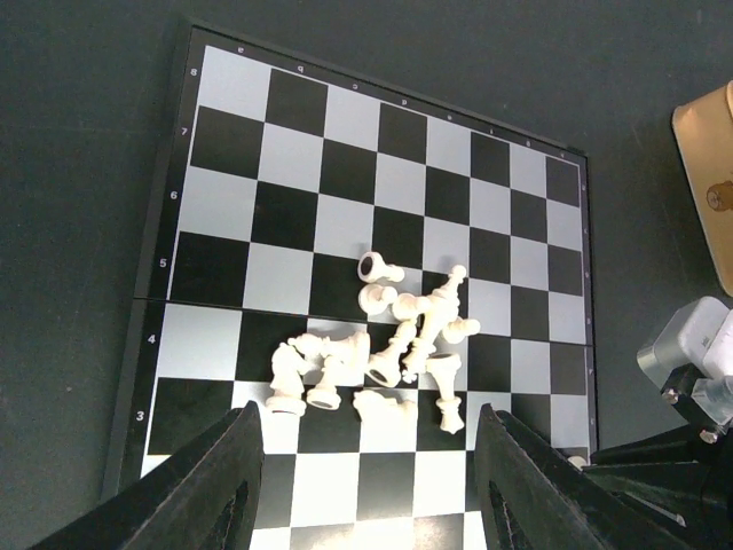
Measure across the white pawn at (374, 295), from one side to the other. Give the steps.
Actual size ≈ 1.5 cm
Edge pixels: (365, 286), (386, 307)
Size in the image = sqrt((386 - 365)^2 + (307 - 286)^2) = 30 px
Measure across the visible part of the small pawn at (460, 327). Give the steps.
Actual size ≈ 2.1 cm
Edge pixels: (444, 337), (477, 319)
Size in the image = sqrt((477 - 444)^2 + (337 - 319)^2) = 38 px
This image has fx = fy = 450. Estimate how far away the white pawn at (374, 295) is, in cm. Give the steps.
Distance from the camera = focal length * actual size / size in the image = 450 * 1.5 / 30 = 22.5 cm
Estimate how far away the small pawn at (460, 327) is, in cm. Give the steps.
Distance from the camera = focal length * actual size / size in the image = 450 * 2.1 / 38 = 24.9 cm
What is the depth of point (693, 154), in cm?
39.6
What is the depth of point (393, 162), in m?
0.254
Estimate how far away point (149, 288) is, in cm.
19.3
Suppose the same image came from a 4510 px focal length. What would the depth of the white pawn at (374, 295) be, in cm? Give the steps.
Distance from the camera = focal length * actual size / size in the image = 4510 * 1.5 / 30 = 225.5 cm
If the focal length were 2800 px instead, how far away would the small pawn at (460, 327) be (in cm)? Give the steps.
Distance from the camera = focal length * actual size / size in the image = 2800 * 2.1 / 38 = 154.7 cm
